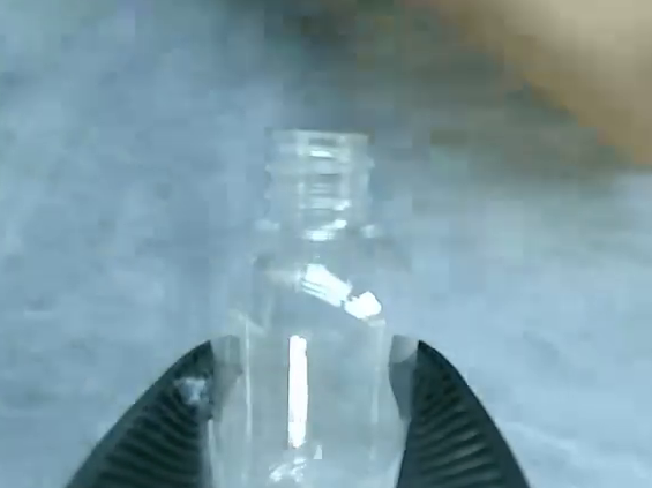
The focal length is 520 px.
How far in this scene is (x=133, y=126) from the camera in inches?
5.42

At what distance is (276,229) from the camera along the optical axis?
137 millimetres

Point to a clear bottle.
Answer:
[313,246]

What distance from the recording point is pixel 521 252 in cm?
14.5

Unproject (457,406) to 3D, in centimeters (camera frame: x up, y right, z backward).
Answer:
(-3.1, 2.5, -9.8)

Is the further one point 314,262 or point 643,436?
point 643,436

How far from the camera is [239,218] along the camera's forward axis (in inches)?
5.65

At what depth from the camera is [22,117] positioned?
0.14 m

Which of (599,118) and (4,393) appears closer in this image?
(599,118)

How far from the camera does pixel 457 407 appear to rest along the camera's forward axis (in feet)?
0.32

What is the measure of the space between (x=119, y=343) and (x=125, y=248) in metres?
0.03

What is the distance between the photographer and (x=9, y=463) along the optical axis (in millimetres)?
161

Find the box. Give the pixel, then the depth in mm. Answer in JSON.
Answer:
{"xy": [574, 72], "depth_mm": 132}

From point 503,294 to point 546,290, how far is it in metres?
0.01

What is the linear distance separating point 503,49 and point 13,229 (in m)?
0.14

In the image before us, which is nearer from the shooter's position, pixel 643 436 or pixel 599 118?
pixel 599 118

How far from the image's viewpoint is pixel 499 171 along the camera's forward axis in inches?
5.52

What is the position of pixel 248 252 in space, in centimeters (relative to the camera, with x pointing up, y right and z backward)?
(-0.2, -2.1, -14.3)
